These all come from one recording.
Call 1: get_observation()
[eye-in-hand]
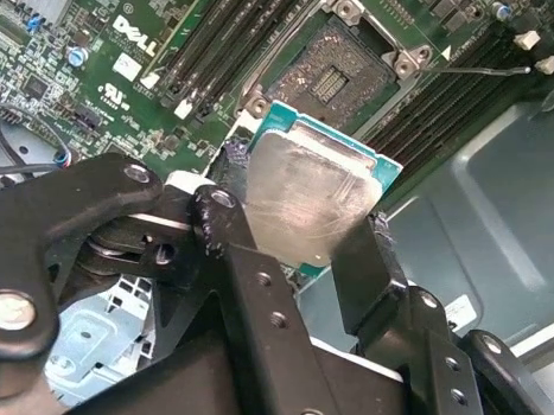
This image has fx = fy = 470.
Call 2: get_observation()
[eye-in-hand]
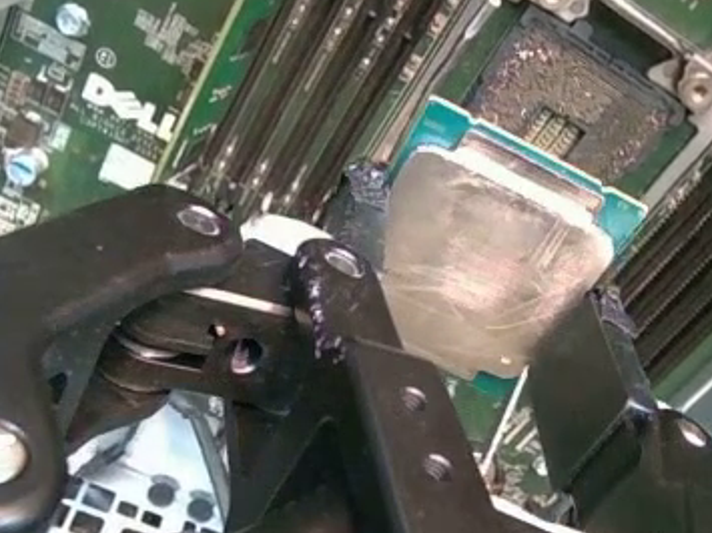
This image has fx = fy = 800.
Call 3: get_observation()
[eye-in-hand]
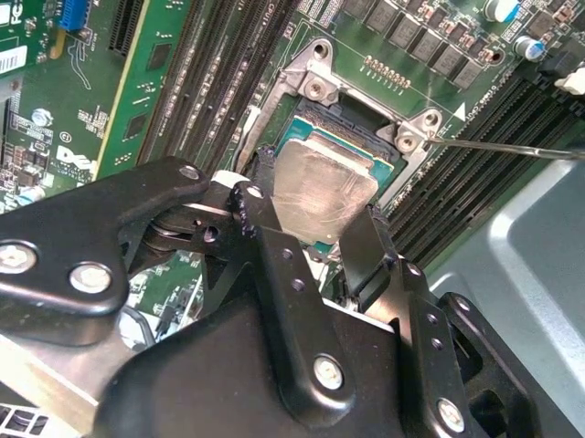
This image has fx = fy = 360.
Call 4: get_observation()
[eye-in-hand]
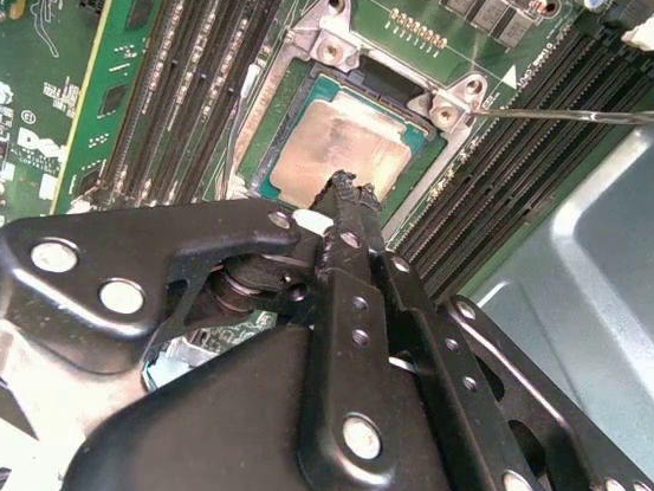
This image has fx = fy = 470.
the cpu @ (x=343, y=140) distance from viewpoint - 168 millimetres.
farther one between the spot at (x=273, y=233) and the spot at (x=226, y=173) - The spot at (x=226, y=173).
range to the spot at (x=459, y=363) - 90 millimetres.
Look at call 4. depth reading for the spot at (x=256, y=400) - 66 millimetres.
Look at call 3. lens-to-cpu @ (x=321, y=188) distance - 144 millimetres.
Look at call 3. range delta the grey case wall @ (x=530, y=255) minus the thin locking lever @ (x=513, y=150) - 46 millimetres.
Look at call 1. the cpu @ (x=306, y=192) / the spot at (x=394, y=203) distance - 189 millimetres.
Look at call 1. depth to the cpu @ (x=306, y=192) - 145 millimetres.
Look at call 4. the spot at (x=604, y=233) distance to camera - 177 millimetres.
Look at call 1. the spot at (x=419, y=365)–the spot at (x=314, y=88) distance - 210 millimetres.
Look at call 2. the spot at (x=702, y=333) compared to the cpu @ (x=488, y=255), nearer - The cpu @ (x=488, y=255).
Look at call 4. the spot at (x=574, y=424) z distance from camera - 97 millimetres.
